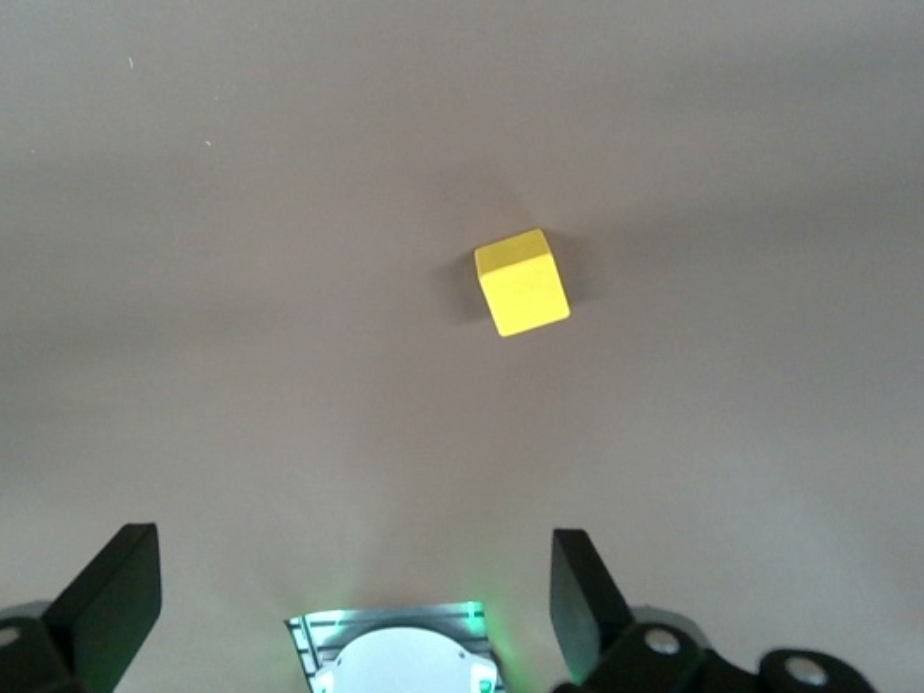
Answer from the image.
Operator: How far should I advance the hand so its fingertips are level with the yellow block located at [518, 274]?
Robot: Roughly 27.8 centimetres ahead of the tips.
Operator: Which way must you shift to be aligned with the yellow block located at [518, 274]: left or right?
Robot: For the yellow block located at [518, 274], it's right.
Operator: How far should the fingers shift up or down, in the wrist frame, to be in line with the yellow block located at [518, 274]?
Robot: Shift 4.6 centimetres up to line up.
